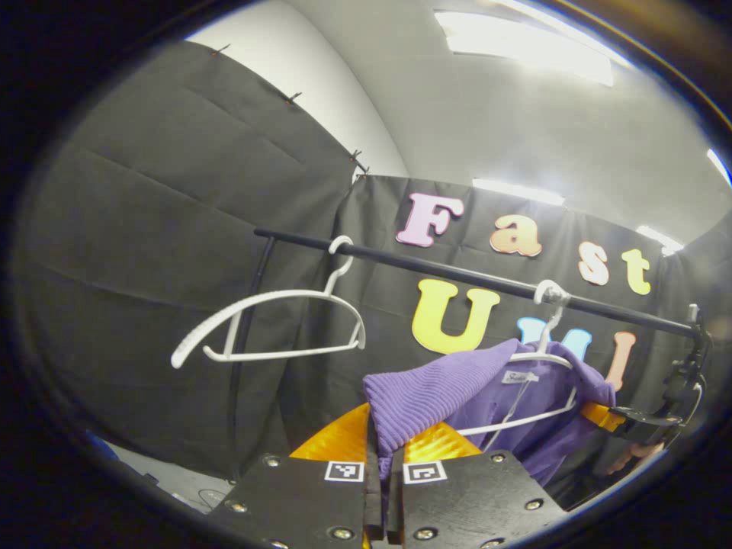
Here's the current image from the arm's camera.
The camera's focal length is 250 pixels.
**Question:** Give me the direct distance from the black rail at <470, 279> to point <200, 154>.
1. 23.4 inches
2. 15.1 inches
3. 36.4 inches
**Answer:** 3. 36.4 inches

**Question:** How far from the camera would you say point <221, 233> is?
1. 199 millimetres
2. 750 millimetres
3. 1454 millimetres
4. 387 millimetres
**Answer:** 2. 750 millimetres

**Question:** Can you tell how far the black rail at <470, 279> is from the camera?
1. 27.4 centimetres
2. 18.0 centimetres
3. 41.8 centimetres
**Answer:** 1. 27.4 centimetres

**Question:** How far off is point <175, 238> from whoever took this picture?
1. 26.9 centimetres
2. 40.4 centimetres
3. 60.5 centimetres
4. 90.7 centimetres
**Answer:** 3. 60.5 centimetres

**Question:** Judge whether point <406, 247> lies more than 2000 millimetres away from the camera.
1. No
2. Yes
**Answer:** 1. No

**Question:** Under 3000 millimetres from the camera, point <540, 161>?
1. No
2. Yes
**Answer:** 2. Yes

